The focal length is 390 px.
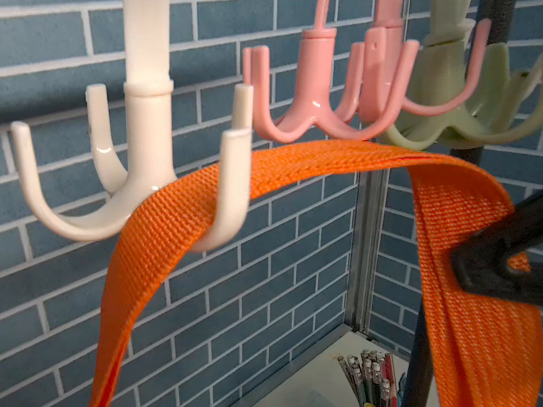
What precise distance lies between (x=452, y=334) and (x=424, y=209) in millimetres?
50

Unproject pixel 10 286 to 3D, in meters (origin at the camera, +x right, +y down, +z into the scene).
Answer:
(-0.239, 0.074, 0.310)

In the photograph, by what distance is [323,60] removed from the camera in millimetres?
157

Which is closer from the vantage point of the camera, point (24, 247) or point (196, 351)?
point (24, 247)

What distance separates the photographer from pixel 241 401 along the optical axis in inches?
24.63

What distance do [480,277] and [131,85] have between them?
5.51 inches

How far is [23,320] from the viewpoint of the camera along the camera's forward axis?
326mm

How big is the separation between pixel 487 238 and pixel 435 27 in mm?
95

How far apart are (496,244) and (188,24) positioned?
33.5cm

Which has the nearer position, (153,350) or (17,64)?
(17,64)

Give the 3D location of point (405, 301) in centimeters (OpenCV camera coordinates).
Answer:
(21.4, 15.9, 77.6)

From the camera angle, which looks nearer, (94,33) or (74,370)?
(94,33)

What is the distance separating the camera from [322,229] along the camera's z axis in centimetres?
70.4

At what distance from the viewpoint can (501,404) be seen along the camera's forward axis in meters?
0.189

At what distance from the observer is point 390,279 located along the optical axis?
0.782m

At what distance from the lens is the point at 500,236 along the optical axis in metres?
0.163

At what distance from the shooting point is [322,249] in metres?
0.721

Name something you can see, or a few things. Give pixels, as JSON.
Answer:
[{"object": "white four-prong hook", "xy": [149, 182]}]
